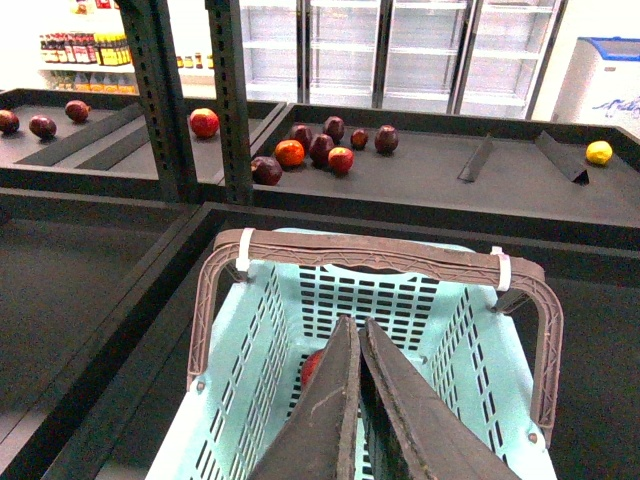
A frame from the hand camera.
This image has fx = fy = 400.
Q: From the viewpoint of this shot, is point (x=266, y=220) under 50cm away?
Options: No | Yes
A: No
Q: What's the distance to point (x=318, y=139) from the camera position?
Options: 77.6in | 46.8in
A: 46.8in
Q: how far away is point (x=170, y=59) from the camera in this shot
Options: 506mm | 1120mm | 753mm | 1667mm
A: 753mm
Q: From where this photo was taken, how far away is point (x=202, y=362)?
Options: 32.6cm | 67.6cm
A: 32.6cm
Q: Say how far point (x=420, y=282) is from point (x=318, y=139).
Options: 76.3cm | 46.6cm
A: 76.3cm
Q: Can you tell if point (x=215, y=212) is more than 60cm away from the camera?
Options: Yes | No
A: Yes
